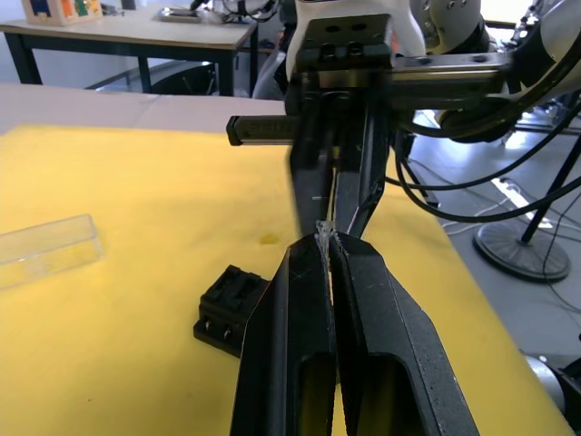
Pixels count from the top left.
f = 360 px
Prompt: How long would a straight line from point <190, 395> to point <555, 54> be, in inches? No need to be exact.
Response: approx. 13in

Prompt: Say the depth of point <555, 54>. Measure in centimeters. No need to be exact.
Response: approx. 26cm

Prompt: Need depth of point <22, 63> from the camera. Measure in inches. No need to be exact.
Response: approx. 46in

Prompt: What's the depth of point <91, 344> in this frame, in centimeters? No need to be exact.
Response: approx. 22cm

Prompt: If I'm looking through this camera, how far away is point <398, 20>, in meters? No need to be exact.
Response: approx. 0.16m

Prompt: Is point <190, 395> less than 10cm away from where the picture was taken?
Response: nope

